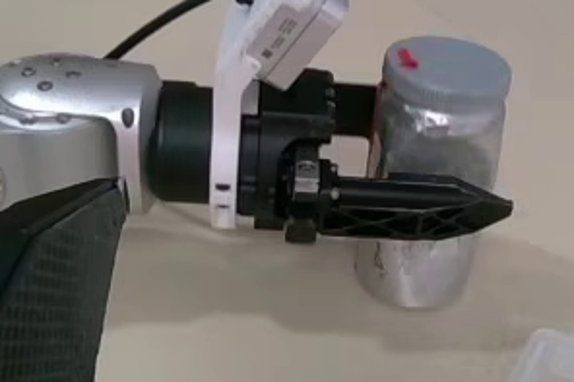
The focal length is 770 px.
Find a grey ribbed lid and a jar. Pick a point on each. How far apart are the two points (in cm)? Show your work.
Grey ribbed lid: pixel (448, 74), depth ≈ 29.6 cm
Jar: pixel (441, 117), depth ≈ 29.2 cm
Offset across the image ≈ 1.7 cm
Depth offset = 29.6 − 29.2 = 0.4 cm
Distance = √(offset across the image² + depth offset²) = √(1.7² + 0.4²) = 1.7 cm
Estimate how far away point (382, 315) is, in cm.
33.0
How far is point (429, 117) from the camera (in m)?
0.292
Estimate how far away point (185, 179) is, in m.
0.291
